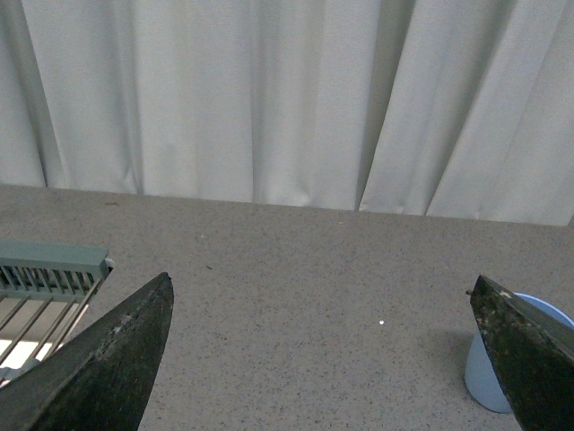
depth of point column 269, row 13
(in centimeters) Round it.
51
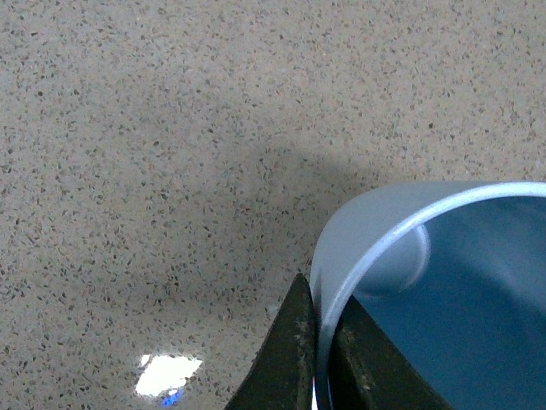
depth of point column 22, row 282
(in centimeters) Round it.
19
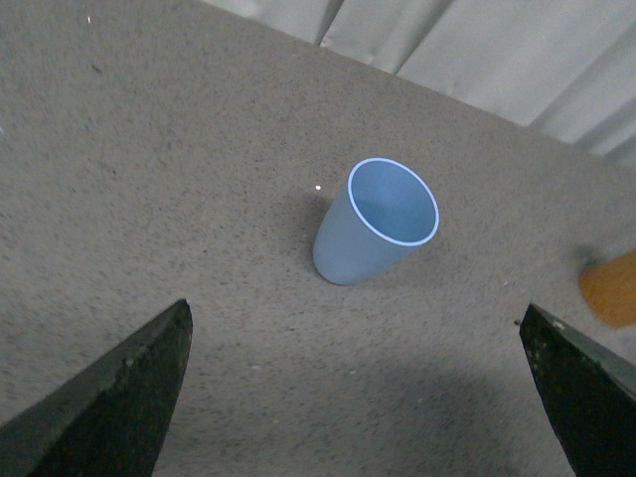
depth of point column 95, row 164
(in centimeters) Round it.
33
